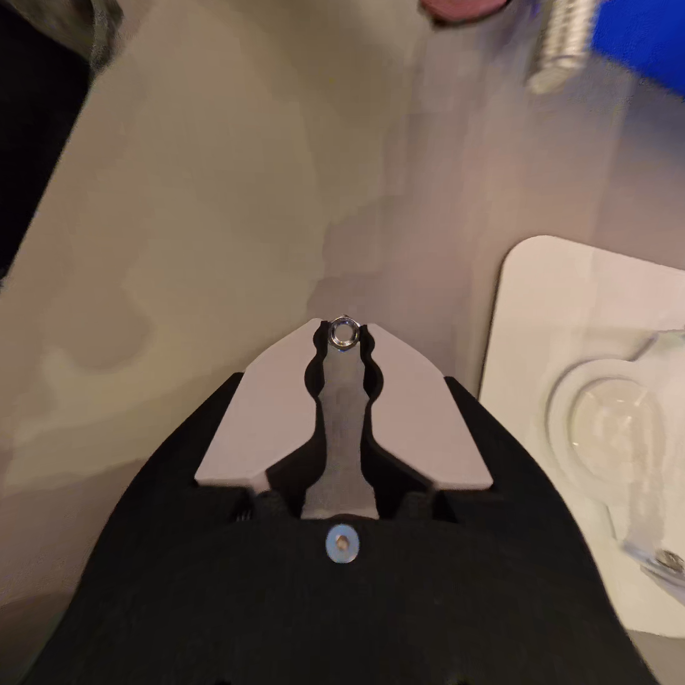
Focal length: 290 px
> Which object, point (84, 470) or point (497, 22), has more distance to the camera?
point (497, 22)
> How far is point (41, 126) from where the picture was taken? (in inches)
7.3
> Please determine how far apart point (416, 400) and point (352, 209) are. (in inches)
5.7
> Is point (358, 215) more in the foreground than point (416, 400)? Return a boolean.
False
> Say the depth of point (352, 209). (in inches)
7.4
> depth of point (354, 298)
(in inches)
7.2
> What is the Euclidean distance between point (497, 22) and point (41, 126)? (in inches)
12.6
